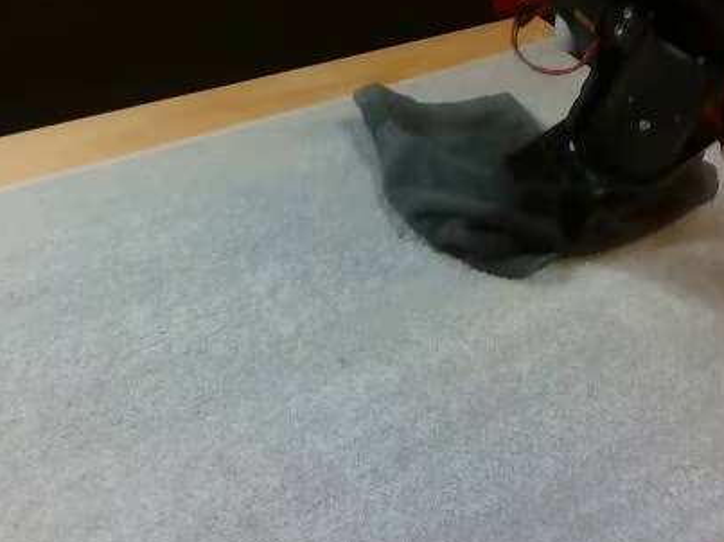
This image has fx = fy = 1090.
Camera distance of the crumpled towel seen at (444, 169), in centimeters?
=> About 71.3 cm.
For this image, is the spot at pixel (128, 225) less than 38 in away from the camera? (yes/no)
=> Yes.
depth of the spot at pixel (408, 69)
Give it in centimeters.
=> About 90.8 cm.
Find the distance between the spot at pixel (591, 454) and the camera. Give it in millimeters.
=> About 574 mm.
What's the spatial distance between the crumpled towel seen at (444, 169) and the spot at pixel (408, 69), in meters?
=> About 0.220 m.
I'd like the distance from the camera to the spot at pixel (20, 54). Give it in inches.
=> About 37.9 in.
